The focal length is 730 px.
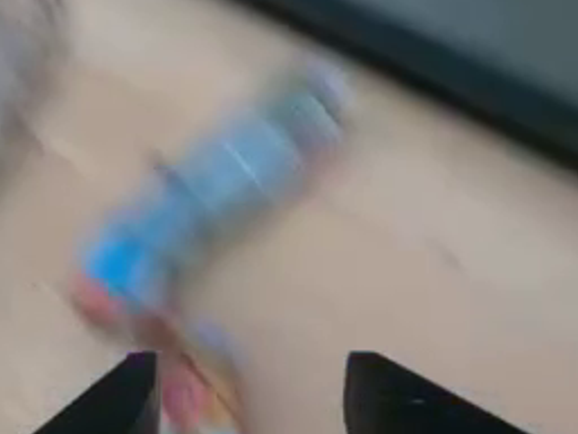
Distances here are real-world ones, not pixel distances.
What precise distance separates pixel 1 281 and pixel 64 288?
0.028m

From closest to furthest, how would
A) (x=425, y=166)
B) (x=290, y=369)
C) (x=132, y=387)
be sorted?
(x=132, y=387)
(x=290, y=369)
(x=425, y=166)

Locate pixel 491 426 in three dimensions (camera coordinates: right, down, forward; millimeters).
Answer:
(22, 23, 83)

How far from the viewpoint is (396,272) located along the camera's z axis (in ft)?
0.896

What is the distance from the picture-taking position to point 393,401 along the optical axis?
89 mm

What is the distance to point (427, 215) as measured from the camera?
11.19 inches

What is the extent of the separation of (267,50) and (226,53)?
0.018 meters

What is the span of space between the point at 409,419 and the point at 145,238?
0.675ft

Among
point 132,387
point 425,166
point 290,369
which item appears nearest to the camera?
point 132,387

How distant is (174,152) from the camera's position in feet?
1.007

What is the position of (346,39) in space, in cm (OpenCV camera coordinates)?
(2.3, -7.5, 32.3)

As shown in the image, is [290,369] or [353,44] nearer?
[290,369]

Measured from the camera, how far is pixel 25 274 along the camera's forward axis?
28.2 centimetres

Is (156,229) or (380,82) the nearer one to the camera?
(156,229)

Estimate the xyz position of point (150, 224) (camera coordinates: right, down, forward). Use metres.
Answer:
(-0.055, 0.003, 0.282)

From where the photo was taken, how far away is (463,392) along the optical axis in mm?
250

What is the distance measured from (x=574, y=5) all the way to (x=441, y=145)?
0.088m

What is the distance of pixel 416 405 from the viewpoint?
8.7 centimetres

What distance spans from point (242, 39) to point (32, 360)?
17.0cm

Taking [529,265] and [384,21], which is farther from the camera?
[384,21]

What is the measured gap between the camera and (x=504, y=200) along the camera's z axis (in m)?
0.286

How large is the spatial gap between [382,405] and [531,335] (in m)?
0.182

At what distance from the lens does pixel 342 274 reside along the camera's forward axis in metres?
0.274
